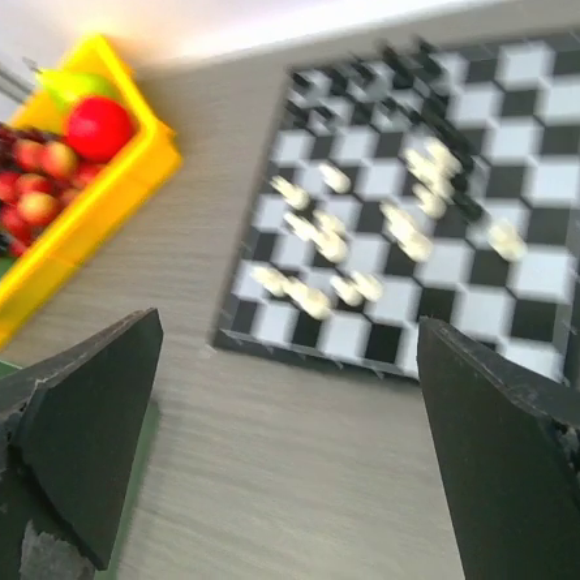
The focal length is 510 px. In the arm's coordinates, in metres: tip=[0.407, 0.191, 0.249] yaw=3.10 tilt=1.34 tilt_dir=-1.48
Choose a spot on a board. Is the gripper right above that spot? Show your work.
Board: at (529, 101)
Spot straight below the gripper: (468, 423)
Gap right in the picture ≈ 0.078 m
Gap up in the picture ≈ 0.217 m
Picture right, in the arm's axes = (cos(yaw), sin(yaw)) = (cos(3.10), sin(3.10)) = (-0.999, 0.042)
Picture up, in the arm's axes = (-sin(yaw), cos(yaw)) = (-0.042, -0.999)
Move = gap right × picture right + gap up × picture up = 0.078 × (-0.999, 0.042) + 0.217 × (-0.042, -0.999) = (-0.087, -0.214) m
Goal = tip + move = (0.407, 0.191) + (-0.087, -0.214) = (0.320, -0.023) m
Length of the move = √((-0.087)² + (-0.214)²) = 0.231 m
Lined up (within 0.02 m)? 0.231 ≥ 0.02, so no
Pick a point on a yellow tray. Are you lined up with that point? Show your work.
Yellow tray: at (146, 162)
Spot straight below the gripper: (468, 423)
Gap right in the picture ≈ -0.278 m
Gap up in the picture ≈ 0.273 m
Picture right, in the arm's axes = (cos(yaw), sin(yaw)) = (cos(3.10), sin(3.10)) = (-0.999, 0.042)
Picture up, in the arm's axes = (-sin(yaw), cos(yaw)) = (-0.042, -0.999)
Move = gap right × picture right + gap up × picture up = -0.278 × (-0.999, 0.042) + 0.273 × (-0.042, -0.999) = (0.266, -0.284) m
Goal = tip + move = (0.407, 0.191) + (0.266, -0.284) = (0.673, -0.093) m
Length of the move = √(0.266² + (-0.284)²) = 0.389 m
Lined up (within 0.02 m)? 0.389 ≥ 0.02, so no
